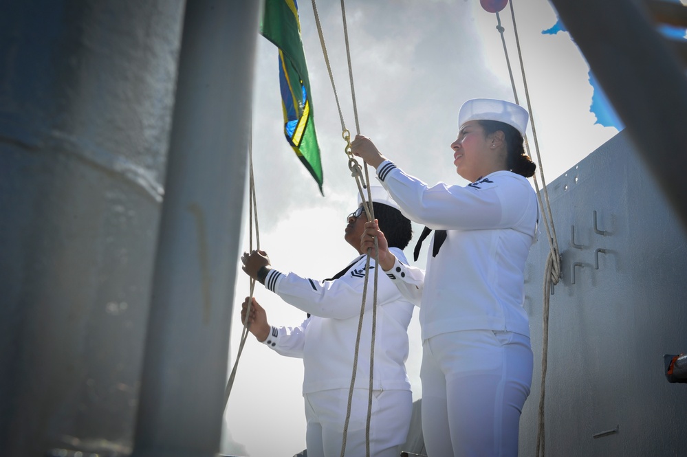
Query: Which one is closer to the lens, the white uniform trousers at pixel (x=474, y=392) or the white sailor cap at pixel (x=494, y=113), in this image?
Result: the white uniform trousers
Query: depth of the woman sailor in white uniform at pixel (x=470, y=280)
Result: 12.3 feet
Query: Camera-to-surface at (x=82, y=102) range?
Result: 6.8 feet
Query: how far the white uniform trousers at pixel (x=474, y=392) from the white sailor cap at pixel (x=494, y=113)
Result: 3.9 feet
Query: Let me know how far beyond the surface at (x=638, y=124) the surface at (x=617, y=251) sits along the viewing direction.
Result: 9.0 feet
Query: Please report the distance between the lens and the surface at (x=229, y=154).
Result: 7.1 feet
